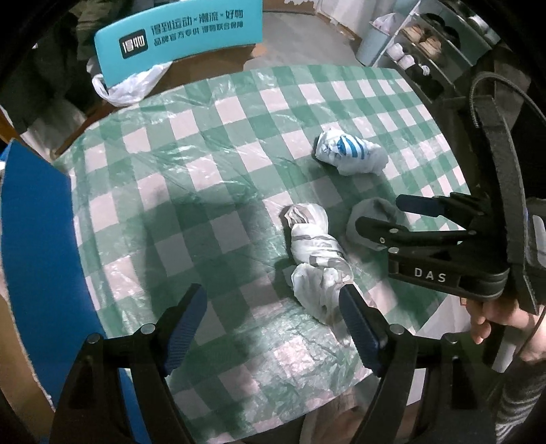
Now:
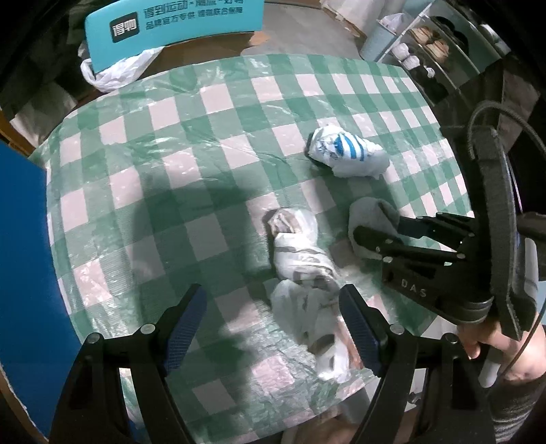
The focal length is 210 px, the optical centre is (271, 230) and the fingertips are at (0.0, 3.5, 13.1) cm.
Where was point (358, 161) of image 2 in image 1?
[359, 160]
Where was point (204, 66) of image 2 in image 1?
[217, 80]
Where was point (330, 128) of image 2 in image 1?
[332, 132]
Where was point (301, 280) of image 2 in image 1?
[317, 263]
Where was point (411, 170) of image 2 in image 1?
[409, 165]
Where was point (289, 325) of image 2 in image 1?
[309, 303]
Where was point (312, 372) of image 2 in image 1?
[330, 353]
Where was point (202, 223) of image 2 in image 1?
[225, 220]
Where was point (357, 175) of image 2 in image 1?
[359, 172]
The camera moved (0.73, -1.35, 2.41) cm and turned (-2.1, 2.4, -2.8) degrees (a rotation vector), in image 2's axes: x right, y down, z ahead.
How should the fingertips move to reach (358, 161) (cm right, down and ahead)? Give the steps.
Match in image 1: (359, 160)
Lens distortion: too large to triangulate
Depth ≈ 17.9 cm
Right of the camera ≈ 8.2 cm
Down from the camera ≈ -6.5 cm
Offset = (right, down, depth) - fingertips = (8.2, -6.5, 17.9) - (0.0, 3.5, 13.1) = (8.2, -10.0, 4.8) cm
Between the fingers? no
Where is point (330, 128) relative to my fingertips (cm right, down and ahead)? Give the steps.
Match in image 1: (332, 132)
Lens distortion: too large to triangulate
Depth ≈ 18.5 cm
Right of the camera ≈ 5.8 cm
Down from the camera ≈ -10.1 cm
Offset = (right, down, depth) - fingertips = (5.8, -10.1, 18.5) - (0.0, 3.5, 13.1) = (5.8, -13.6, 5.4) cm
Between the fingers? no
